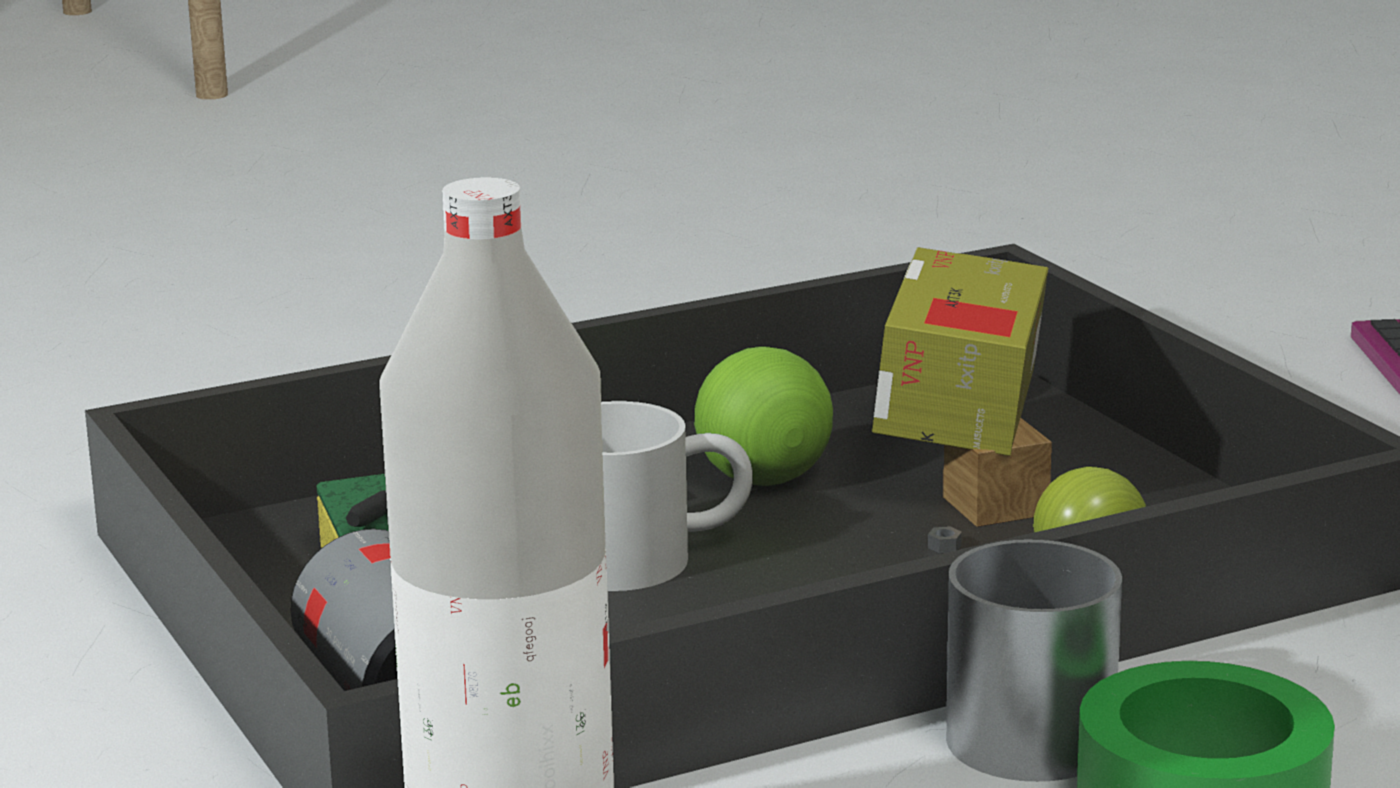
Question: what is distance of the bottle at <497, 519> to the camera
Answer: 3.6 feet.

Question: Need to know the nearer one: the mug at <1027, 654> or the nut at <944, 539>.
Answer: The mug.

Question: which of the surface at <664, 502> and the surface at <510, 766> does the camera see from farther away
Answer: The surface at <664, 502>.

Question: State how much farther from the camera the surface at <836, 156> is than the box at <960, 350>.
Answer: 2.4 feet.

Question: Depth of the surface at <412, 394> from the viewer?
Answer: 3.5 feet.

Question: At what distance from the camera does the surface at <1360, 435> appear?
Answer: 4.8 feet.

